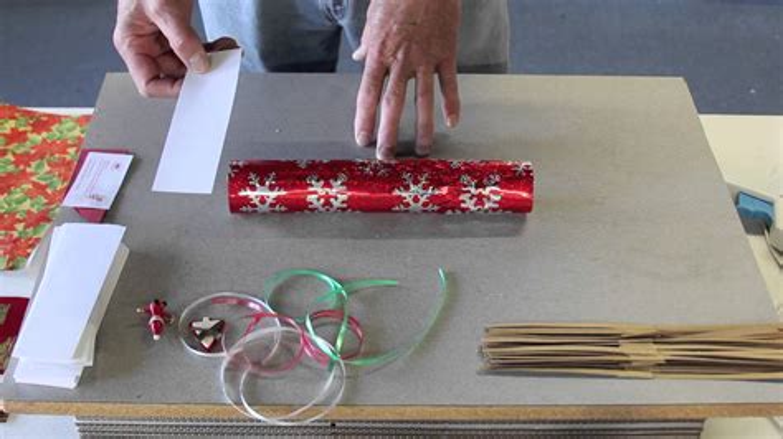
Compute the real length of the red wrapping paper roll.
0.32 metres
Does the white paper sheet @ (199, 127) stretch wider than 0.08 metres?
no
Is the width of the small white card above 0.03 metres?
yes
